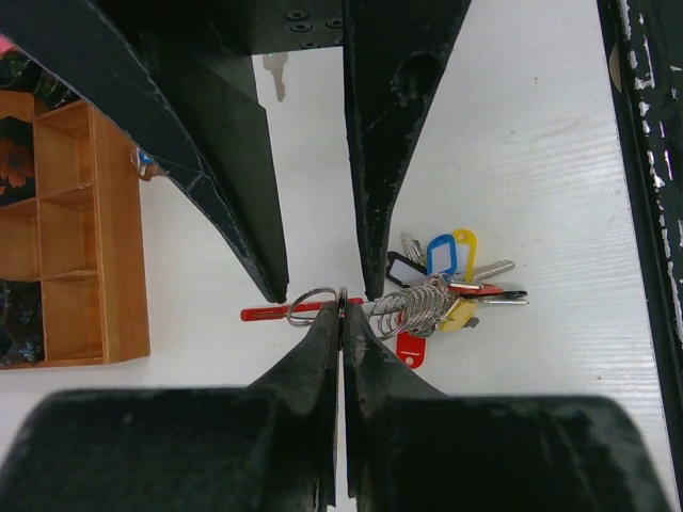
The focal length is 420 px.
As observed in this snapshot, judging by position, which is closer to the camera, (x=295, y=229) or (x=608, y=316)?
(x=608, y=316)

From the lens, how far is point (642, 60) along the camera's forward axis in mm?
268

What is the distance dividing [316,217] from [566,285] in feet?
0.645

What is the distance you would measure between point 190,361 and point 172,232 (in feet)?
0.420

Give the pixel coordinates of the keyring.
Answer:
(312, 305)

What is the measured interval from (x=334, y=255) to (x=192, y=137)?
26.4 cm

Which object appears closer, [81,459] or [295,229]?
[81,459]

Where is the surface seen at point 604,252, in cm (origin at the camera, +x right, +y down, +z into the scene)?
(17.0, -0.2, 27.4)

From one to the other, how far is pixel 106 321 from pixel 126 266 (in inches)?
2.27

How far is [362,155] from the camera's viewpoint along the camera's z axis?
8.7 centimetres

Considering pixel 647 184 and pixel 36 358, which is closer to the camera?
pixel 647 184

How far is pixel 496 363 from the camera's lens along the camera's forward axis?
29.6cm

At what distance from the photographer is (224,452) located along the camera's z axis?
0.031 metres

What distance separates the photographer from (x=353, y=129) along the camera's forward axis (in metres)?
0.084

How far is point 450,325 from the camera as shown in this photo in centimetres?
29.0

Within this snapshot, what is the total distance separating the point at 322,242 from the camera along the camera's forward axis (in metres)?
0.350

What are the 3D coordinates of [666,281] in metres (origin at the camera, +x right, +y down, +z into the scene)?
(0.201, 0.016, 0.260)

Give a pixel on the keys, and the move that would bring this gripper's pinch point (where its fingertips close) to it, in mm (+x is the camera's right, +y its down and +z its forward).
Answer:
[454, 289], offset (74, 4, 132)

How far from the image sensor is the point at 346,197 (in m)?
0.345
